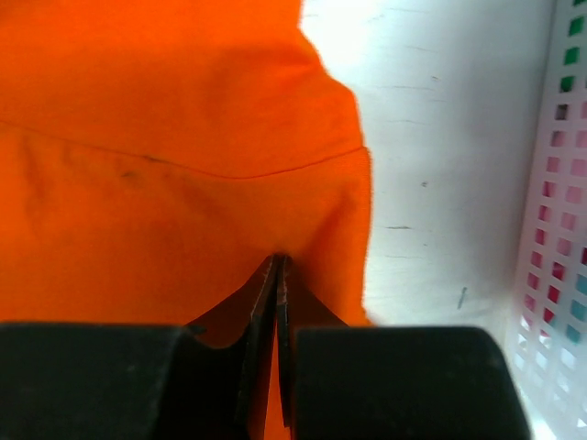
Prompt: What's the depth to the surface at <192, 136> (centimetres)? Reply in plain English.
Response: The camera sees the surface at <192, 136> at a depth of 13.8 centimetres.

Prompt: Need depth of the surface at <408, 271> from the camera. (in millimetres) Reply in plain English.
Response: Measured from the camera, the surface at <408, 271> is 170 millimetres away.

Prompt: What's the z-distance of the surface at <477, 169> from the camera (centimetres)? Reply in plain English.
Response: The camera sees the surface at <477, 169> at a depth of 16.5 centimetres.

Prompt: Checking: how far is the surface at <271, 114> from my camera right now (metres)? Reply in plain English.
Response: In camera coordinates, the surface at <271, 114> has a depth of 0.140 metres.

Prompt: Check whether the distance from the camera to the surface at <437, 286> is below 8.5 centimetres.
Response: No

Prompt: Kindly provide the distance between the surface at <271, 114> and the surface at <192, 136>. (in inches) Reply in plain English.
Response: The distance from the surface at <271, 114> to the surface at <192, 136> is 1.2 inches.

